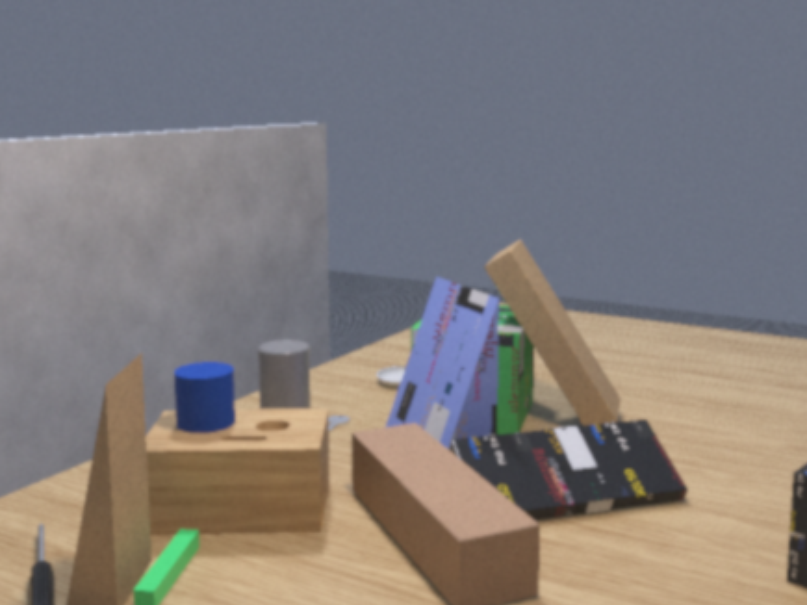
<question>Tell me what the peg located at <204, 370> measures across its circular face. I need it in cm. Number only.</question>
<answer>4.2</answer>
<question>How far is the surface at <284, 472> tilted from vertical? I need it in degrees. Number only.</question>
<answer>0</answer>
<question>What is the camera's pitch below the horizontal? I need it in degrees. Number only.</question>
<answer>13</answer>
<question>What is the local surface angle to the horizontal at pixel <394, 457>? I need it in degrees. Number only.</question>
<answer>1</answer>
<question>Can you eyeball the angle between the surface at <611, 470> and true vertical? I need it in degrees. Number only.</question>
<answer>64</answer>
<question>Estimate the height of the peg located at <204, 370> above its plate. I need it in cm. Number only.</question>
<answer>4.0</answer>
